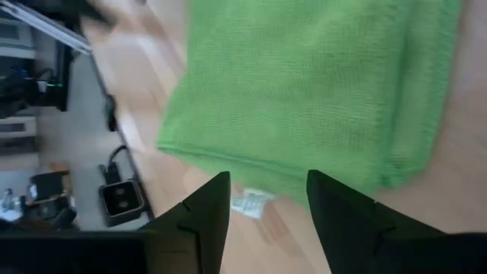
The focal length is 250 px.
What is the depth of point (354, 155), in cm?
12.7
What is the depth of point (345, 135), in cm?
12.8
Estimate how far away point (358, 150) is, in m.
0.125
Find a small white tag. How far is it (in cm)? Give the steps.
Position in the image: (247, 204)
Opposite edges: (247, 215), (255, 189)
Size in pixels = √((255 − 247)² + (215 − 189)²) = 27 px
Physical size ≈ 2.1 cm
Depth = focal length × physical size ÷ size in pixels = 250 × 2.1 ÷ 27 = 19.4 cm
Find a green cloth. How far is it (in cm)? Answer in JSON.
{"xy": [310, 92], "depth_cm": 14.0}
